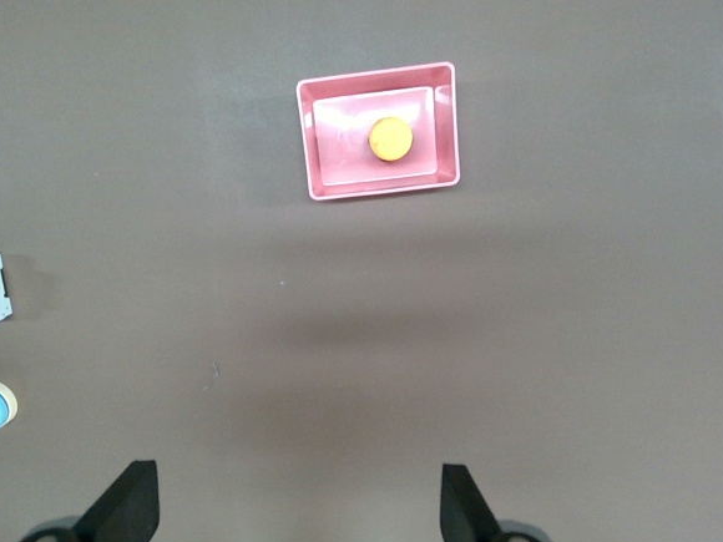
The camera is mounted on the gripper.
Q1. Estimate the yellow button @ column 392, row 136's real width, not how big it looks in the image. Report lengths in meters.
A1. Probably around 0.040m.

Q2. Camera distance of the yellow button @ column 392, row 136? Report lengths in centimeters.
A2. 45.2cm, roughly.

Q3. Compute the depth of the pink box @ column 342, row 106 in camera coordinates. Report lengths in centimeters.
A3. Depth: 50.6cm.

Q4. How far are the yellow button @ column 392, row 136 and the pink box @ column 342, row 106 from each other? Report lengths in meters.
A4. approx 0.086m

